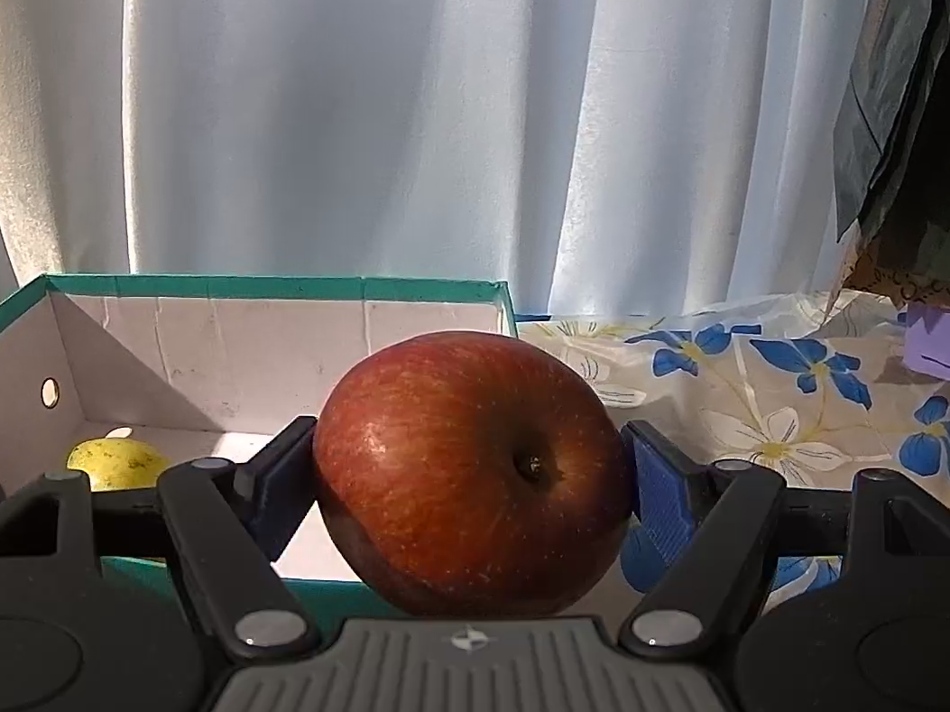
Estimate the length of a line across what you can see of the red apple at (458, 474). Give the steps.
Actual size: about 5.6 cm
Endpoints: (318, 474), (630, 474)
Size in the image = 630 - 318 = 312 px
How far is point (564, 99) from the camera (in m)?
0.485
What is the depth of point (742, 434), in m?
0.406
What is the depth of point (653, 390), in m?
0.449
